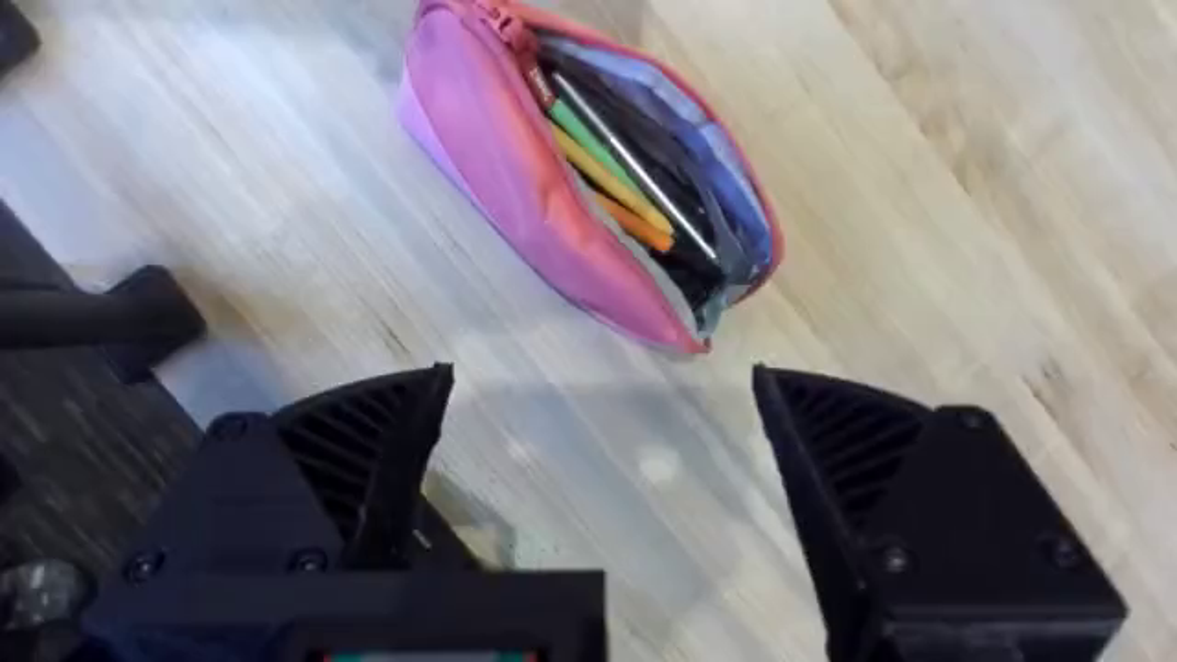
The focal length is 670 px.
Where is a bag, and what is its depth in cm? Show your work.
Pixel: (506, 175)
Edges: (502, 236), (670, 69)
Span in the image = √((670 - 502)² + (236 - 69)²) = 237 px
Physical span ≈ 12.2 cm
Distance from the camera = focal length · physical span / span in the image = 670 · 12.2 / 237 = 34.5 cm
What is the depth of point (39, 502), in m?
1.102
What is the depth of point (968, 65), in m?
0.430
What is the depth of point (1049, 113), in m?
0.436
